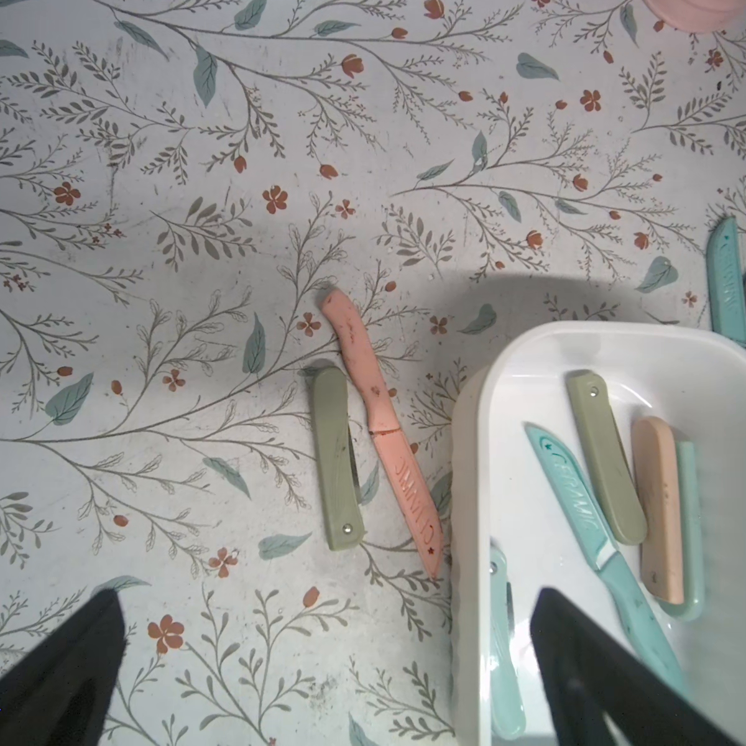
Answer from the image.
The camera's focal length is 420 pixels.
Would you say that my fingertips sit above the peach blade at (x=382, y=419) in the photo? No
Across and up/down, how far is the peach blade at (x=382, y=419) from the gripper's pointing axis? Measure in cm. Right: 3.4cm, then down: 5.0cm
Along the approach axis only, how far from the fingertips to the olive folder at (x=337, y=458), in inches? 5.3in
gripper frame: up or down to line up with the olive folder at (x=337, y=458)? Down
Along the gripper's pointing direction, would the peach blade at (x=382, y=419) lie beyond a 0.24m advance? No
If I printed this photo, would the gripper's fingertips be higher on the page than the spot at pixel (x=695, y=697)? Yes
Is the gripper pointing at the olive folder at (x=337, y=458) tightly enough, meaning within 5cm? No
